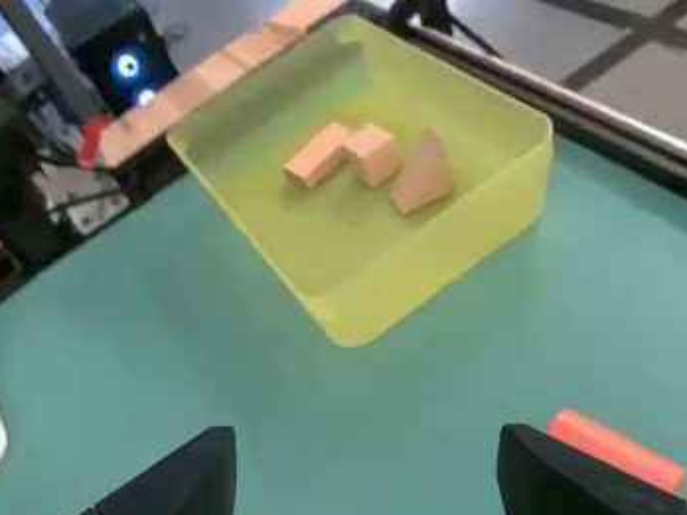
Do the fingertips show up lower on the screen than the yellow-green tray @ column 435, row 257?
Yes.
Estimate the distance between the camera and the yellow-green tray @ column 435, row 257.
391 mm.
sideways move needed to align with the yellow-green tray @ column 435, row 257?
Right: 58 mm.
